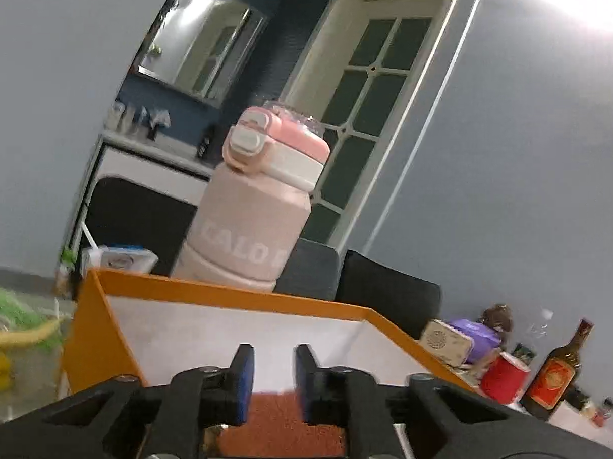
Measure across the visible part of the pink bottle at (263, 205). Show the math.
Actual span ≈ 7.7 cm
Opposite edges: (209, 183), (305, 222)
Span in pixels = sqrt((305 - 209)^2 + (222 - 183)^2) = 104 px
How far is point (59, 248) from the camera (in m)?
1.560
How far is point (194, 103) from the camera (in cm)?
211.6
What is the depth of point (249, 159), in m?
0.244
